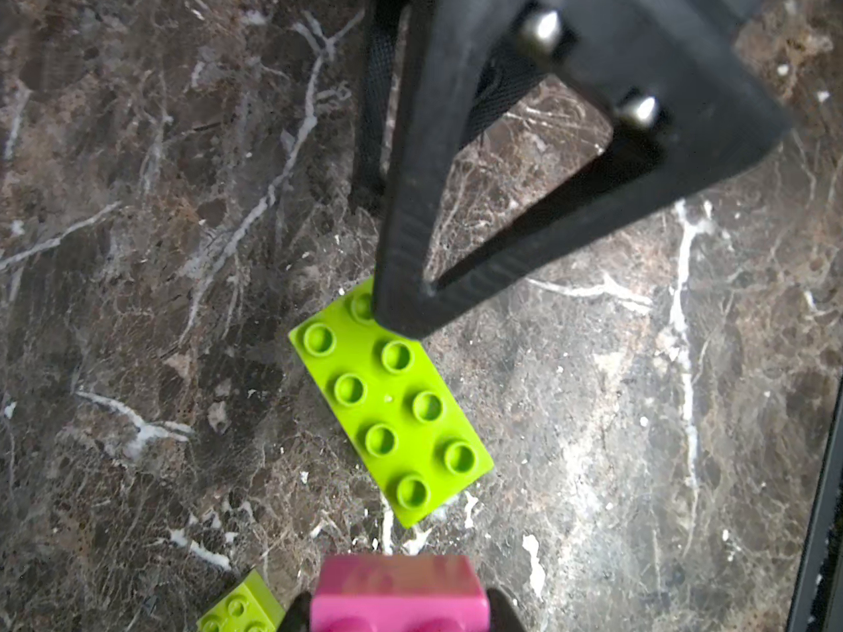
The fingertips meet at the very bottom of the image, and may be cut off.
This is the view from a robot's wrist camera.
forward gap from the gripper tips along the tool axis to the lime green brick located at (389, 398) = 48 millimetres
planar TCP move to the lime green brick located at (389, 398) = 0 millimetres left and 20 millimetres up
